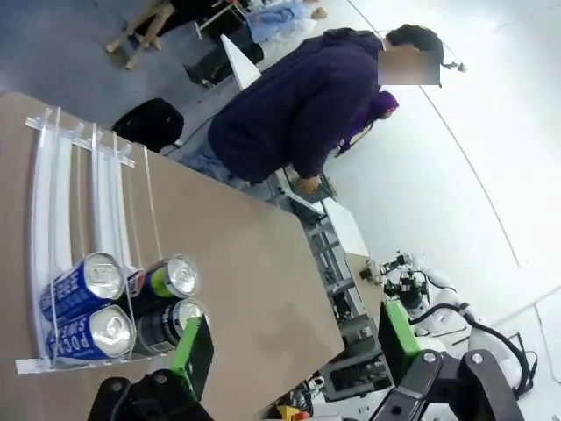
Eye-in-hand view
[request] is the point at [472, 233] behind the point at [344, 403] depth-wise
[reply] yes
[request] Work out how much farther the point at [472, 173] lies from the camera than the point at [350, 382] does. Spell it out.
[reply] eighty-seven centimetres
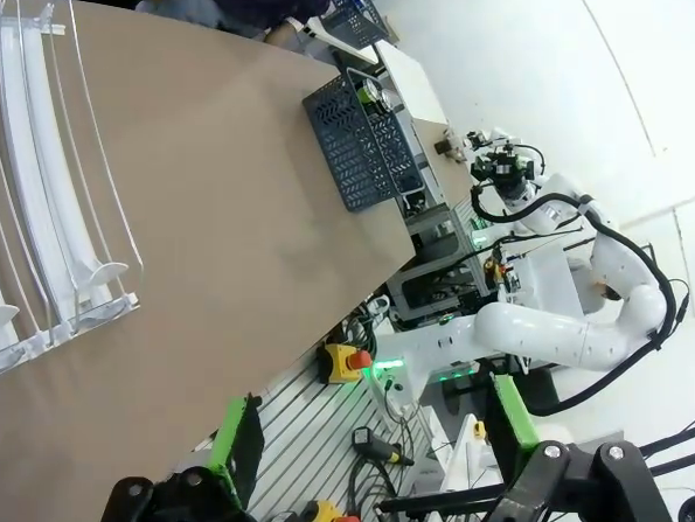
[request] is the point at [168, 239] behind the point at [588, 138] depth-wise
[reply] no
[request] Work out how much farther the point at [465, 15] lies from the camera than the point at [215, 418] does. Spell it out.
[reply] three hundred thirty centimetres
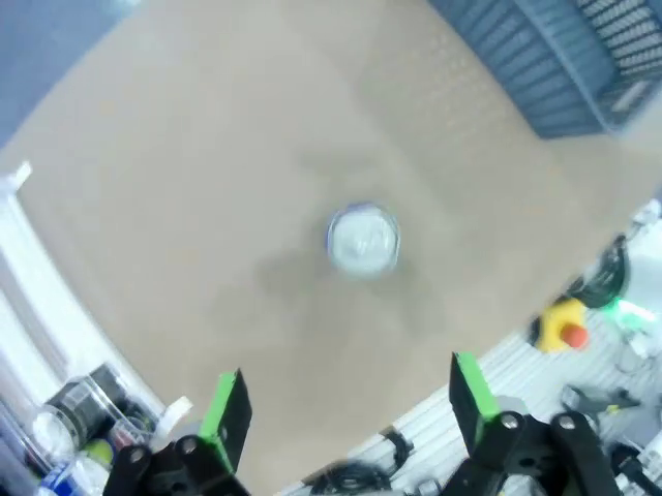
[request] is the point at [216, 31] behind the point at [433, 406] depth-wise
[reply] no
